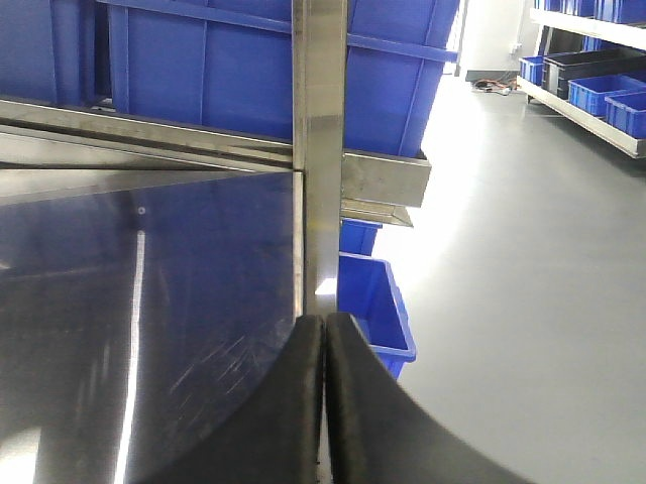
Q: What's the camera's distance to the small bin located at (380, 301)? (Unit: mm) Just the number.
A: 1216
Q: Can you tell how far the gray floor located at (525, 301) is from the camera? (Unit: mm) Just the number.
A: 1740
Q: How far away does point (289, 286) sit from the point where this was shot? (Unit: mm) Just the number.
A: 414
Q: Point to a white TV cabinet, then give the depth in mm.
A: no white TV cabinet visible
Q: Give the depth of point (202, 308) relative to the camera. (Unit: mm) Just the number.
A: 385
